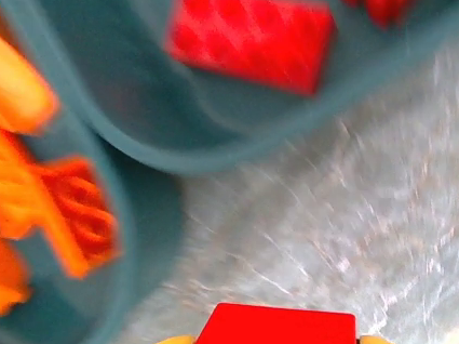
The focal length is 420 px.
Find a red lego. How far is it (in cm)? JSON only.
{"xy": [252, 34], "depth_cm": 16.6}
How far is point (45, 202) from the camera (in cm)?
17.7
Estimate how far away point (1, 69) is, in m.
0.194
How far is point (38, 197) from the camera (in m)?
0.179
